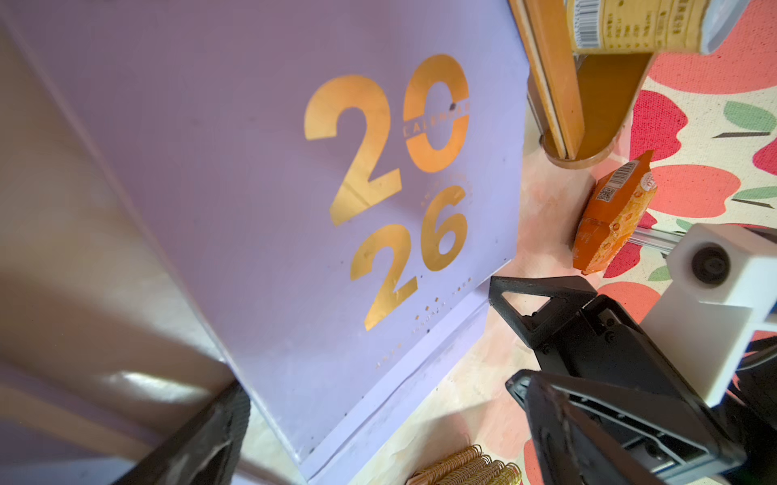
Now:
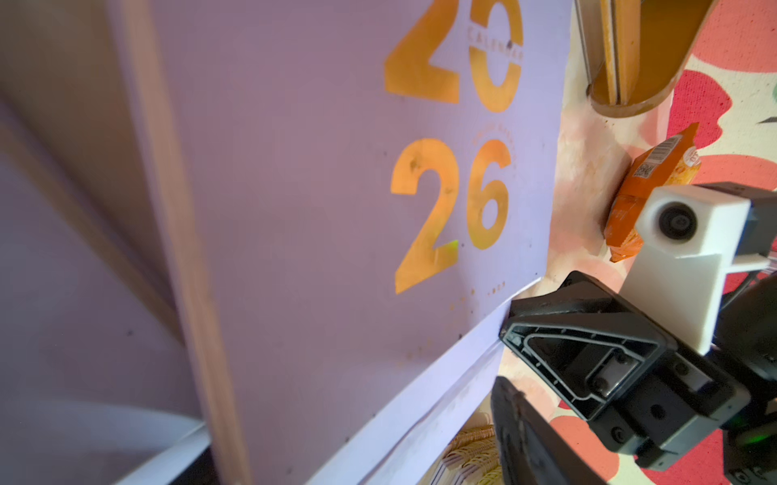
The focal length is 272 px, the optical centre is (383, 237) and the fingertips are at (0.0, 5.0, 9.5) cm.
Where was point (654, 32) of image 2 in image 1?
[597, 88]
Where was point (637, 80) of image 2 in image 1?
[583, 136]
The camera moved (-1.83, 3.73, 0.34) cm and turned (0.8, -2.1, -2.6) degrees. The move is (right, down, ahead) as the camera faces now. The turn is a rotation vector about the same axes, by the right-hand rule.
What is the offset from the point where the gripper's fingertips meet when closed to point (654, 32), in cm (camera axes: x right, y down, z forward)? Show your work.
In image 1: (597, 88)
Lens distortion: small
Corrected for the turn = (597, 88) rotated by (-0.8, 2.1, 2.6) degrees = (619, 99)
Disparity in y = 99 − 32 = 67 px
Pixels from centre = 99 − 237 = -138 px
Depth = (focal length × move down − pixels from centre × move ahead) / disparity = (272 × 3.73 − (-138) × 0.34) / 67 = (1014.56 − (-46.92)) / 67 = 1061.48 / 67 = 15.8 cm
Right of the camera ≈ 15.8 cm
Down from the camera ≈ -11.2 cm
Offset = (right, down, depth) − fingertips = (15.8, -11.2, 15.8) − (0.0, 5.0, 9.5) = (15.8, -16.2, 6.3) cm
Between the fingers? no
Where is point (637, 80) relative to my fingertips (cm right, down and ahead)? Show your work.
In image 1: (583, 136)
Lens distortion: small
Corrected for the turn = (583, 136) rotated by (-0.8, 2.1, 2.6) degrees = (602, 147)
Disparity in y = 147 − 80 = 67 px
Pixels from centre = 147 − 237 = -90 px
Depth = (focal length × move down − pixels from centre × move ahead) / disparity = (272 × 3.73 − (-90) × 0.34) / 67 = (1014.56 − (-30.6)) / 67 = 1045.16 / 67 = 15.6 cm
Right of the camera ≈ 14.6 cm
Down from the camera ≈ -8.5 cm
Offset = (right, down, depth) − fingertips = (14.6, -8.5, 15.6) − (0.0, 5.0, 9.5) = (14.6, -13.5, 6.1) cm
Between the fingers? no
